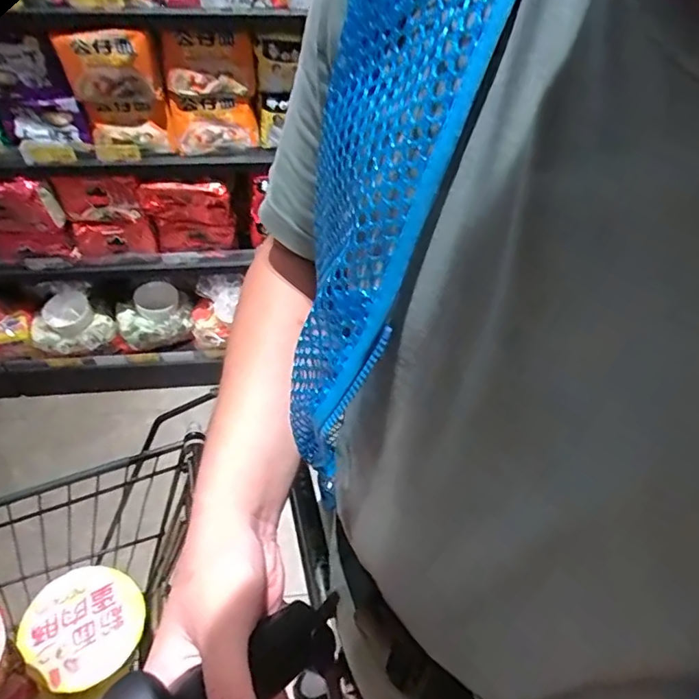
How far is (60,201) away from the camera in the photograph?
110.0 cm

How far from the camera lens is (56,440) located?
1.585 metres

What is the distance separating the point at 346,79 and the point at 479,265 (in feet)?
0.372

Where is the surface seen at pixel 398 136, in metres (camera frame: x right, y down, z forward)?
(0.020, -0.086, 0.212)

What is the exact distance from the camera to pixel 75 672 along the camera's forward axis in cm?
63.4

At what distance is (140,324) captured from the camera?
1.448 meters

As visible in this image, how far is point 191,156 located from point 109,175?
17.6 centimetres

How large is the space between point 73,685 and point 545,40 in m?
0.784

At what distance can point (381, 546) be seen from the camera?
300 millimetres

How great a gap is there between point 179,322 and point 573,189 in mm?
1442

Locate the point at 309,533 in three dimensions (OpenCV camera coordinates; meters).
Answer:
(-0.037, 0.170, 0.483)

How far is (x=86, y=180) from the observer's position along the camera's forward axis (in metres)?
1.087

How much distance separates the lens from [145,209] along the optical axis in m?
1.189

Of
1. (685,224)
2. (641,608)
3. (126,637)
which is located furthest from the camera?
(126,637)

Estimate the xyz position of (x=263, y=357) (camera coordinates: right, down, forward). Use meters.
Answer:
(-0.062, 0.006, 0.383)

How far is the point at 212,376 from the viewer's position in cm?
162.0

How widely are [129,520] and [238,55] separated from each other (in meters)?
0.865

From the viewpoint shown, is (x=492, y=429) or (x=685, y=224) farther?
(x=492, y=429)

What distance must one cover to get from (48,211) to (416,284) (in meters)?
1.119

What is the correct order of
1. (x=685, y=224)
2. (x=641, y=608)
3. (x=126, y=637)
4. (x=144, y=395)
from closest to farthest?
1. (x=685, y=224)
2. (x=641, y=608)
3. (x=126, y=637)
4. (x=144, y=395)

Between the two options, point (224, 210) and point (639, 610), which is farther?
point (224, 210)

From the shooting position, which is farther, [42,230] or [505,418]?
[42,230]

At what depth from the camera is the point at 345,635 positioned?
363mm
